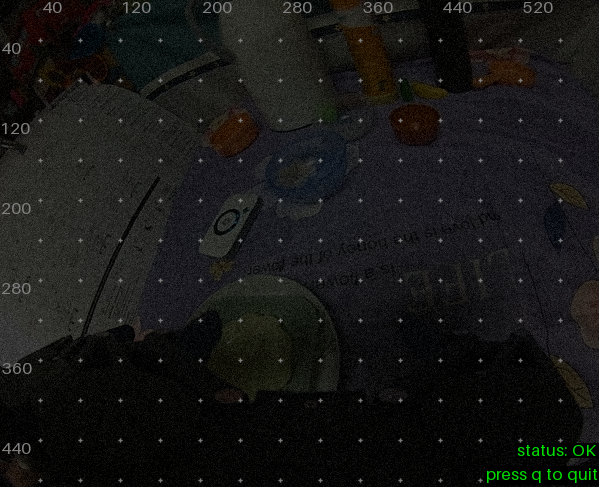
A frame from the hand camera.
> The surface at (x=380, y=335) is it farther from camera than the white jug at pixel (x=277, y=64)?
no
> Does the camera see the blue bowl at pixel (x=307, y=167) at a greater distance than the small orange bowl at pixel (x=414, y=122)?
yes
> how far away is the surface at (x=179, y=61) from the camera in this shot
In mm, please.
508
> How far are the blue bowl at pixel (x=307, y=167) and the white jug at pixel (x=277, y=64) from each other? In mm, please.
176
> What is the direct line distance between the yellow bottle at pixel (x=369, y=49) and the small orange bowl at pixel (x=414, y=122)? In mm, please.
128
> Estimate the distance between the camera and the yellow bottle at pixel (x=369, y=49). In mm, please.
316
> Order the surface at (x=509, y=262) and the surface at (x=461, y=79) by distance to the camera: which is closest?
surface at (x=509, y=262)
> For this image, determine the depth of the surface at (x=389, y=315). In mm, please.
226
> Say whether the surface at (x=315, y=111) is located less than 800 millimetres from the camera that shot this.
yes
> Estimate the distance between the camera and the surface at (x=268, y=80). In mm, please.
381
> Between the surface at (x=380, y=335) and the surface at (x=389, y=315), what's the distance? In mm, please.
18
